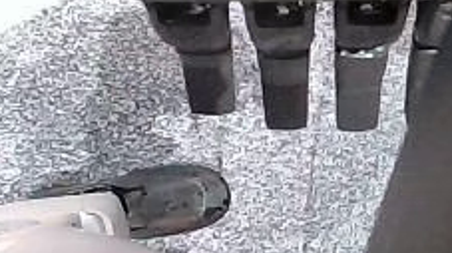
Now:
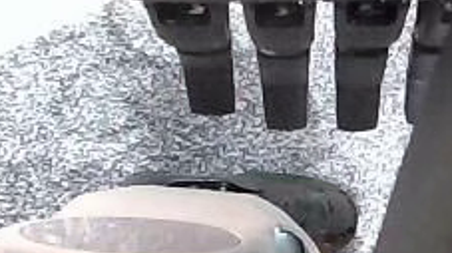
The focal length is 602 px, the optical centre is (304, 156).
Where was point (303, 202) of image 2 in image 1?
[180, 189]
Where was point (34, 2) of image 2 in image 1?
out of view
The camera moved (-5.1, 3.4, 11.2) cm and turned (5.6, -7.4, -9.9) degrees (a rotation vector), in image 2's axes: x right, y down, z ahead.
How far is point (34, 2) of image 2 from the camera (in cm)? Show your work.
In image 1: out of view, so can't triangulate
Depth by eye ≈ 45.2 cm
